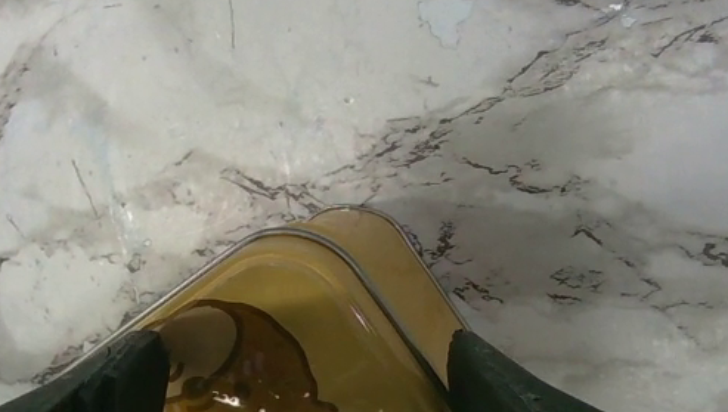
Please tell me the depth of pixel (266, 300) as seen from the camera. Use cm. -> 13.8
Please tell me the depth of pixel (635, 309) as seen from the camera. Use cm. -> 18.4
Please tell me the depth of pixel (505, 384) as seen from the camera. Use cm. -> 10.5
Please tell me the depth of pixel (516, 352) as seen from the camera. Use cm. -> 19.5
Please tell me the depth of pixel (296, 309) as seen from the camera. Use cm. -> 13.6
Please tell me the depth of pixel (700, 110) as seen from the camera. Use cm. -> 17.5
Length of the straight line joining pixel (505, 384) and pixel (635, 309), in cm? -> 9.5
